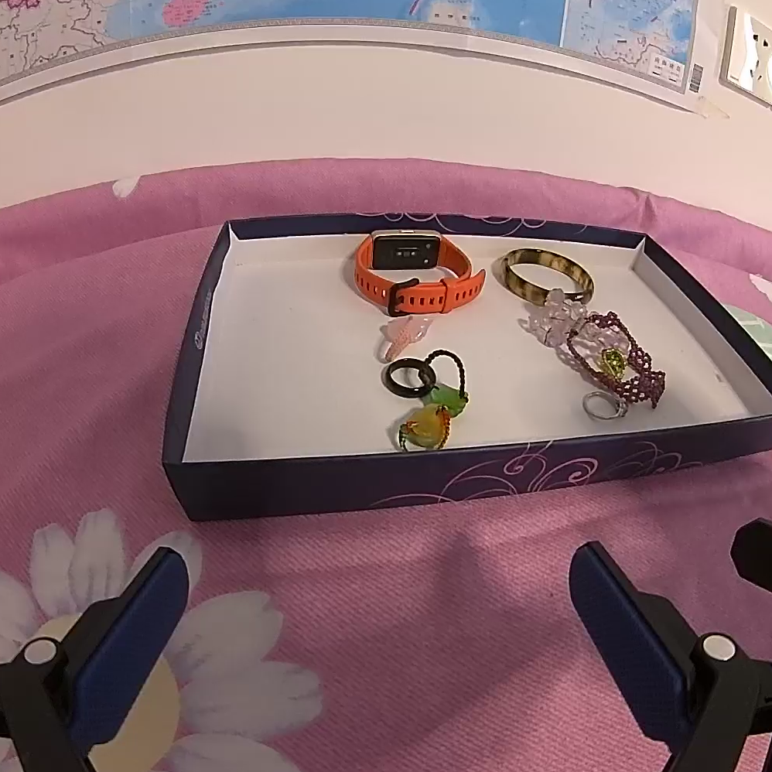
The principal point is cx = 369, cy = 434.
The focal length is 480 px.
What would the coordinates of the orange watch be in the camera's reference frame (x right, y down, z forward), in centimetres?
[0.6, -9.7, 26.7]
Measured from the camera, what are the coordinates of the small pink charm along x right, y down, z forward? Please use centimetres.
[1.3, -4.2, 22.6]
